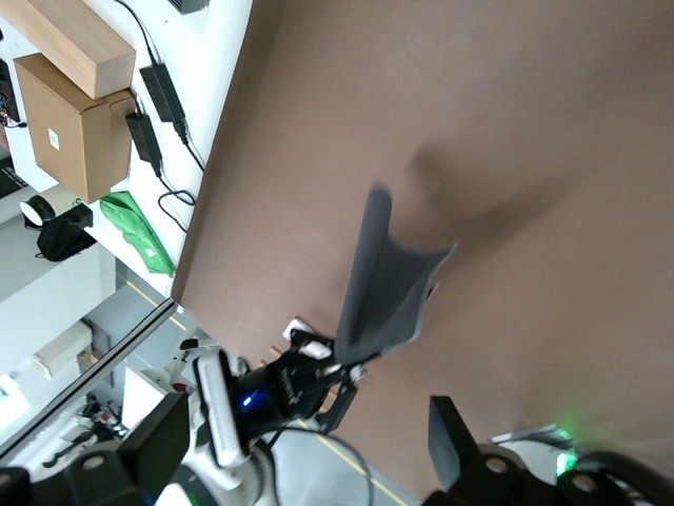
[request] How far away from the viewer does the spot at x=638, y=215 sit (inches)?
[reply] 21 in
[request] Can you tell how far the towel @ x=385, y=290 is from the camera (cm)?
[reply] 49 cm
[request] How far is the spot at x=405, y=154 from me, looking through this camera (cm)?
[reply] 65 cm
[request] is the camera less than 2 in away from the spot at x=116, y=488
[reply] nope
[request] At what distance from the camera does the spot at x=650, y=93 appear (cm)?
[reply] 45 cm
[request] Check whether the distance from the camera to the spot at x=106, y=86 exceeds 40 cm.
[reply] yep
